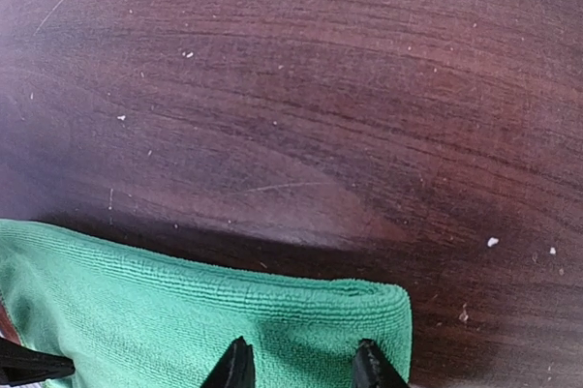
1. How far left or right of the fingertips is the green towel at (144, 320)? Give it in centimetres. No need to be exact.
Left 7 cm
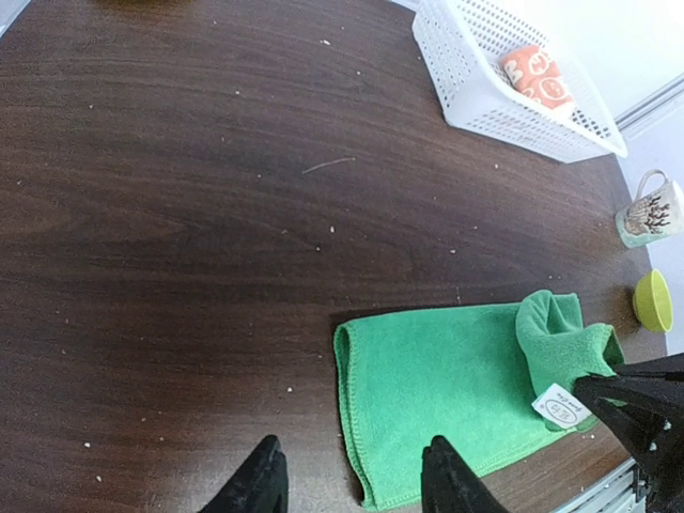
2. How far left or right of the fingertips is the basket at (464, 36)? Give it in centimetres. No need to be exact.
Right 11 cm
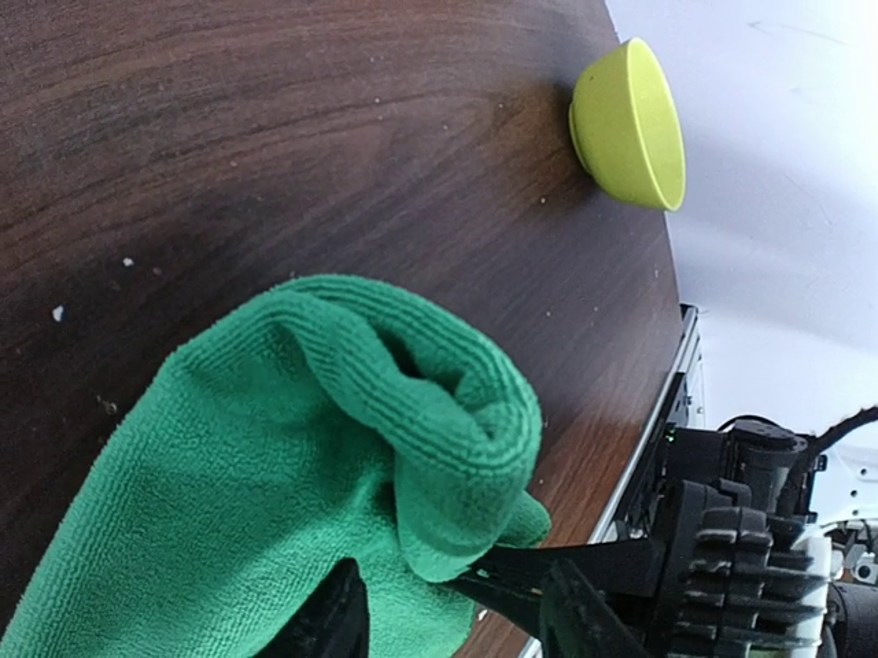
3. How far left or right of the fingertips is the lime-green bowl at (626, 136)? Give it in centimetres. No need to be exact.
Right 9 cm
